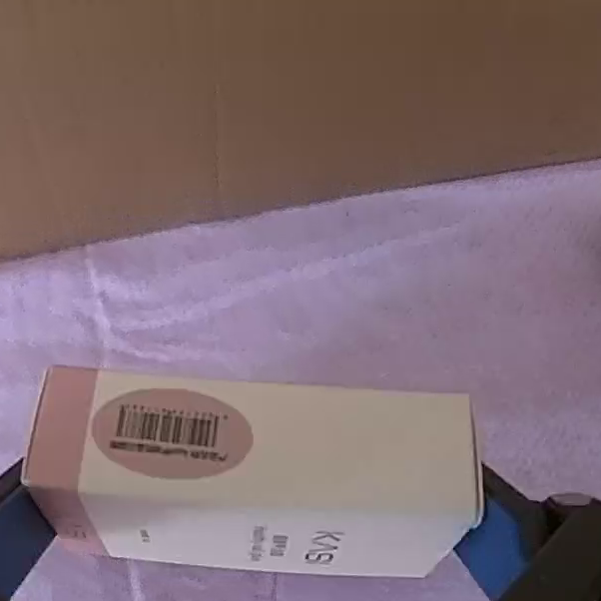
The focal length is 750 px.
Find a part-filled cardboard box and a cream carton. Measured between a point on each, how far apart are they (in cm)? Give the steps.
Part-filled cardboard box: pixel (223, 94), depth ≈ 17.1 cm
Cream carton: pixel (253, 483), depth ≈ 11.8 cm
Difference across the image ≈ 7.7 cm
Depth difference = 17.1 - 11.8 = 5.3 cm
Distance = √(difference across the image² + depth difference²) = √(7.7² + 5.3²) = 9.3 cm
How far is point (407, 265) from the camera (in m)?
0.213
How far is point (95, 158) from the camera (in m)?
0.181
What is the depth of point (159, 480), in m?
0.118
